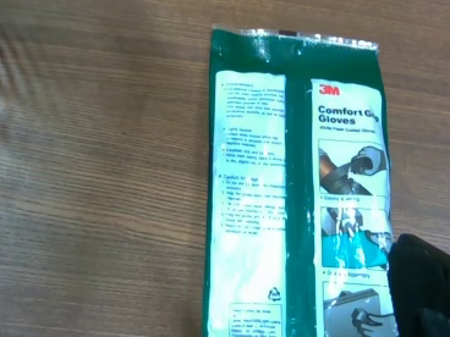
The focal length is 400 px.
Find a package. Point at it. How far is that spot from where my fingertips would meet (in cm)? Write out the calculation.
Where the fingertips would meet: pixel (183, 258), depth ≈ 9.5 cm
Package: pixel (298, 243), depth ≈ 25.7 cm
Ahead = object depth − fingertip depth = 25.7 − 9.5 = 16.2 cm
Right of the fingertips ≈ 7.3 cm
Down from the fingertips ≈ 4.7 cm
Distance = √(ahead² + right² + down²) = √(16.2² + 7.3² + 4.7²) = 18.4 cm
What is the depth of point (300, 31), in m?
0.327
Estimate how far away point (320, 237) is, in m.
0.258
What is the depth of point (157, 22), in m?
0.315
